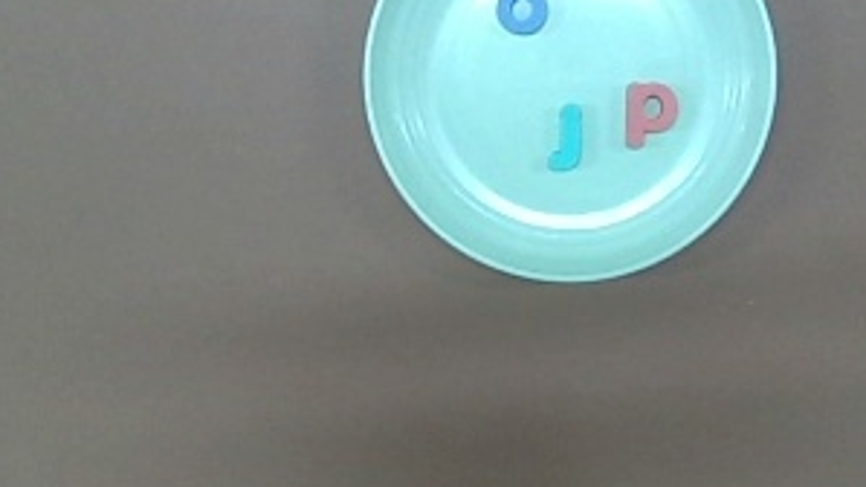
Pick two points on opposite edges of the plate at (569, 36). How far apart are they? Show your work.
Physical span ≈ 19.6 cm
Edge pixels: (366, 75), (774, 75)
Apparent span = 774 − 366 = 408 px
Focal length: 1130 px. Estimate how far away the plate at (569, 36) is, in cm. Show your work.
Depth = focal length × physical span ÷ apparent span = 1130 × 19.6 ÷ 408 = 54.3 cm
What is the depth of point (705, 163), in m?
0.553
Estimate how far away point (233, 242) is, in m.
0.574
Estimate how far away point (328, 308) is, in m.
0.577
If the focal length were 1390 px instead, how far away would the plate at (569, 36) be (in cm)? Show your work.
Depth = focal length × physical span ÷ apparent span = 1390 × 19.6 ÷ 408 = 66.8 cm
